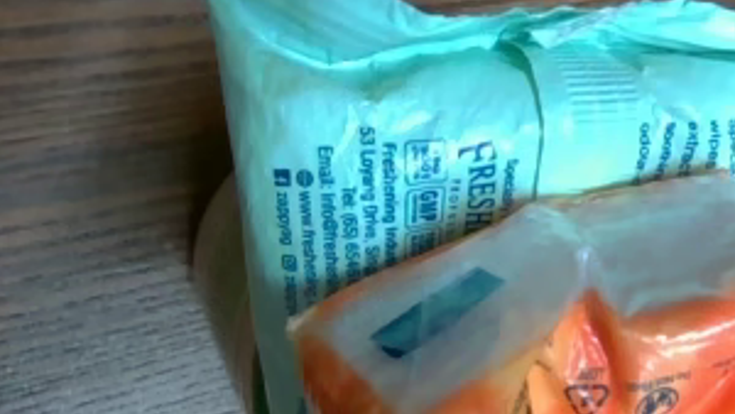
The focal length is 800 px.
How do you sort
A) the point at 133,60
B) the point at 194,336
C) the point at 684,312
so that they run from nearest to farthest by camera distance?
the point at 684,312 < the point at 133,60 < the point at 194,336

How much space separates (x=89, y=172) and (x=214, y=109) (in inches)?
1.14

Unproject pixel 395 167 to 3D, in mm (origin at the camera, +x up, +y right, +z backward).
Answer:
(4, 3, -78)

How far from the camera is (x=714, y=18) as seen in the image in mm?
84

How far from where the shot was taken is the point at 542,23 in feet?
0.27

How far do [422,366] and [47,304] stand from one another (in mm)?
136

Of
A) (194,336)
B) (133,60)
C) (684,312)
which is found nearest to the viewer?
(684,312)

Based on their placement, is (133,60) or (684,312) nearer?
(684,312)

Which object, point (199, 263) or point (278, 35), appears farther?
point (199, 263)

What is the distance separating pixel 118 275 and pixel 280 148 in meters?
0.12

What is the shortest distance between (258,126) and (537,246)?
1.14 inches

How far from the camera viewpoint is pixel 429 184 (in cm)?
7.9

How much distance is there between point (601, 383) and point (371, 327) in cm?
2.2

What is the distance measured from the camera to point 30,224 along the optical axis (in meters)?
0.17

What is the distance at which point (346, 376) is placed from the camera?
6.8 cm

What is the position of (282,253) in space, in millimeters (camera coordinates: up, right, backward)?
(-5, -8, -81)

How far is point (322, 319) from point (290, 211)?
0.49 inches

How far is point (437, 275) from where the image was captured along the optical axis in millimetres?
74

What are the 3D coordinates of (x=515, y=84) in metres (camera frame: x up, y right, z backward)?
(0.012, 0.015, -0.080)

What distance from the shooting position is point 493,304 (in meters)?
0.07

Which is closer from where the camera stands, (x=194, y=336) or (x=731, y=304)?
(x=731, y=304)

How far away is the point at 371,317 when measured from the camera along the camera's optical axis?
72 mm

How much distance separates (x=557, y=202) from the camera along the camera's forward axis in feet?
0.27
